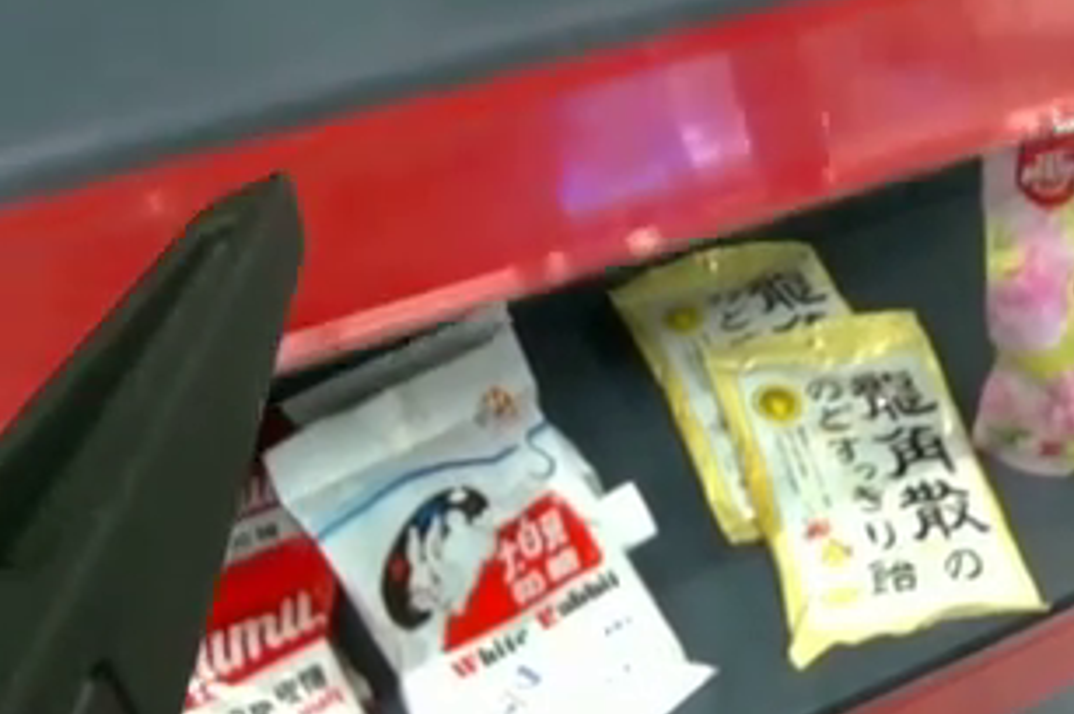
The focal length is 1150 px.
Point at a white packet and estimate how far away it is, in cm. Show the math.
Position in the image: (439, 491)
Edge pixels: (382, 648), (609, 532)
Size in the image = √((609 - 382)² + (648 - 532)²) = 255 px
True size ≈ 11.8 cm
Distance = focal length × true size / size in the image = 1150 × 11.8 / 255 = 53.2 cm
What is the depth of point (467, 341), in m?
0.61
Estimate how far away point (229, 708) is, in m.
0.50
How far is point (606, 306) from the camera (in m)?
0.71
